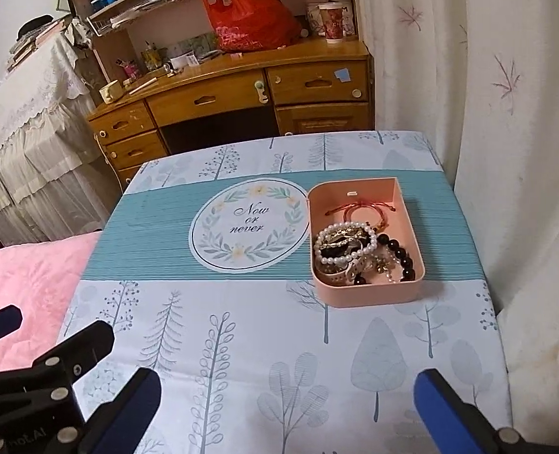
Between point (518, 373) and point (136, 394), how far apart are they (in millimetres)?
344

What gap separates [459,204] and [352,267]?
23.9cm

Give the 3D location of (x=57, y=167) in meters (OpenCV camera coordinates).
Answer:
(-1.101, -0.358, 1.191)

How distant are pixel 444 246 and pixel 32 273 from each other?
1127 mm

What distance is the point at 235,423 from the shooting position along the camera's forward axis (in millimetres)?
268

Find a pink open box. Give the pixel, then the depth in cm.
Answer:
(368, 294), 31.6 cm

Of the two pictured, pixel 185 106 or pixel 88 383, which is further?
pixel 185 106

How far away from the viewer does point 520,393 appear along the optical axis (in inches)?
7.86

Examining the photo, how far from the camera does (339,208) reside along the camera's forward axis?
44.9 cm

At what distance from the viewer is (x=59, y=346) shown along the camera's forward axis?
9.9 centimetres

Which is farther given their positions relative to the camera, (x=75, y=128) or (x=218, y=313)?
(x=75, y=128)

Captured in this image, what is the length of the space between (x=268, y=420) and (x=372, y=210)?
1.063 ft

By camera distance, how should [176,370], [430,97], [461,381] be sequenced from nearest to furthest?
[461,381] < [176,370] < [430,97]

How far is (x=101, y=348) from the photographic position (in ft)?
0.402

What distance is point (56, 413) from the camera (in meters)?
0.064

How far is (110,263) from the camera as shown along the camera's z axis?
48.5 cm

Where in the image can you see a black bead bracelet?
(400, 257)

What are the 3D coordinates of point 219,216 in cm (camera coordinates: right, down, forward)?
(-10.0, -1.8, 49.9)

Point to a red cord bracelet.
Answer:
(365,212)

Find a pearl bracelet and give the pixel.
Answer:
[343, 242]

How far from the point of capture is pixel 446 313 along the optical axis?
307 mm
